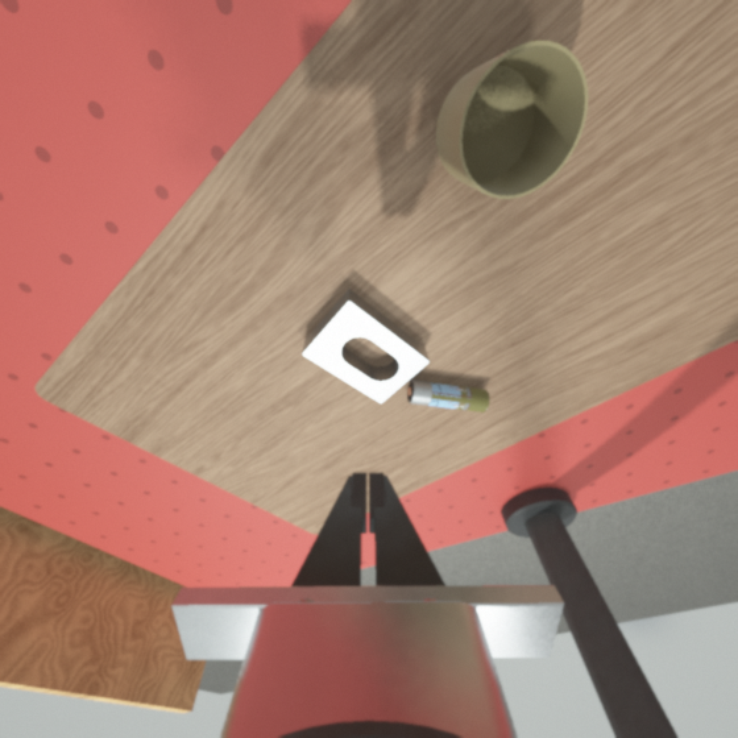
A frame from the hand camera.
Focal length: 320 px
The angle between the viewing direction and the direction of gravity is 37°.
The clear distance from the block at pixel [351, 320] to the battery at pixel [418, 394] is 0.5 inches.
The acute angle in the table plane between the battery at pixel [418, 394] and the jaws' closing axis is 11°.
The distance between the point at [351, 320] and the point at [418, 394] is 3.6 inches.
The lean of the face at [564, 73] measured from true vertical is 0°.
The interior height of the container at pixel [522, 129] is 1.8 inches.
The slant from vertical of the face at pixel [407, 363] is 90°.
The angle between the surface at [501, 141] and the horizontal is 0°.
